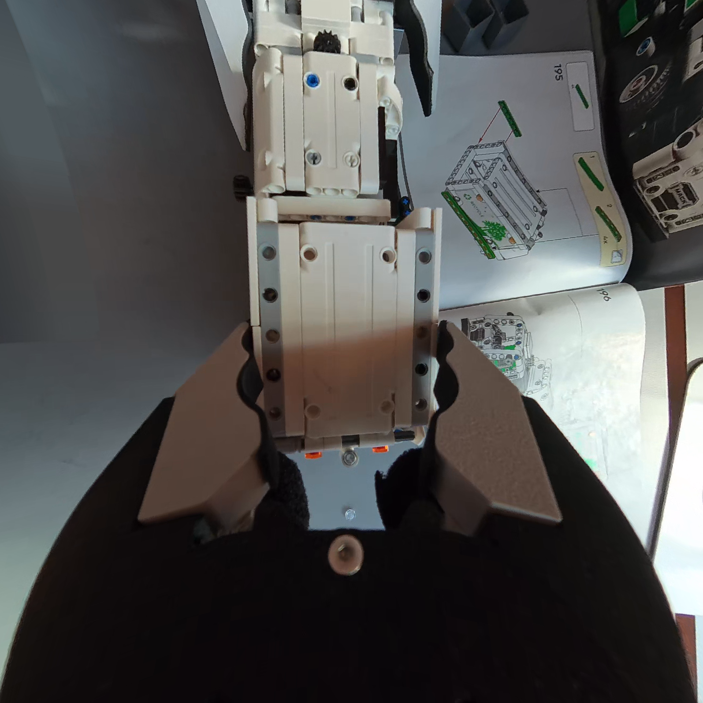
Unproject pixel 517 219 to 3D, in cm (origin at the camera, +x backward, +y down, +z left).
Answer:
(-22.8, -10.2, -12.8)

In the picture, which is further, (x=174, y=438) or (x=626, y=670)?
(x=174, y=438)

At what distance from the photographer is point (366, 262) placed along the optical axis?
12.1 cm

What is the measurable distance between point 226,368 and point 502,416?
0.284 feet

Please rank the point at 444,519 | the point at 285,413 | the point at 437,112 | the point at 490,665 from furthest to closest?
the point at 437,112, the point at 285,413, the point at 444,519, the point at 490,665

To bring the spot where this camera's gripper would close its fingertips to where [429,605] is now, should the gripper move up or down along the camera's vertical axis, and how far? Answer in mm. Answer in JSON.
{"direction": "down", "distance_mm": 53}

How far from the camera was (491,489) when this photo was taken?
6.3cm

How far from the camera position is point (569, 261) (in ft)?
0.753

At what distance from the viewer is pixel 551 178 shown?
23.6 centimetres

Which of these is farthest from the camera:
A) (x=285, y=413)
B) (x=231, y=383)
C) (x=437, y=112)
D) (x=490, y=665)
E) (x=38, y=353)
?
(x=437, y=112)

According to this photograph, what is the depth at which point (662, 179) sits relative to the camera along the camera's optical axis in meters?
0.215

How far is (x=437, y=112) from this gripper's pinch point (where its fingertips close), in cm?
19.6

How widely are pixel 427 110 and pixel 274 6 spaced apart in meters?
0.096

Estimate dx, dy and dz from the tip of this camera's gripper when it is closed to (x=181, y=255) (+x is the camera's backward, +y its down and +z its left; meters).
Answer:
(-0.059, -0.054, 0.121)

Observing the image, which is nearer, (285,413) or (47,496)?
(285,413)

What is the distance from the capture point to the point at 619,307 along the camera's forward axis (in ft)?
0.760

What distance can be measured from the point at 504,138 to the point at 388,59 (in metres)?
0.130

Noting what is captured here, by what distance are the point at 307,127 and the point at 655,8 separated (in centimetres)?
28.0

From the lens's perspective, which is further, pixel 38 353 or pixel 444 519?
pixel 38 353

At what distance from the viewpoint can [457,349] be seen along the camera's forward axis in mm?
109

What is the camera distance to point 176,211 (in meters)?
0.210

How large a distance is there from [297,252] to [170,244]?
147 mm

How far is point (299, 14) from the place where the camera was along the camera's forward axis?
14.9cm

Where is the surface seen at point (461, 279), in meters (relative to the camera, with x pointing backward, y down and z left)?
(-0.224, -0.055, -0.083)

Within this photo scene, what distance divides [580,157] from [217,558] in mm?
344

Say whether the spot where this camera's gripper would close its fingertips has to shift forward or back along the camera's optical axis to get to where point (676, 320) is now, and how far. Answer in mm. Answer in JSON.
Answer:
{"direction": "forward", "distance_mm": 109}

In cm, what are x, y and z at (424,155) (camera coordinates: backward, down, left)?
(-22.6, -15.0, -5.6)
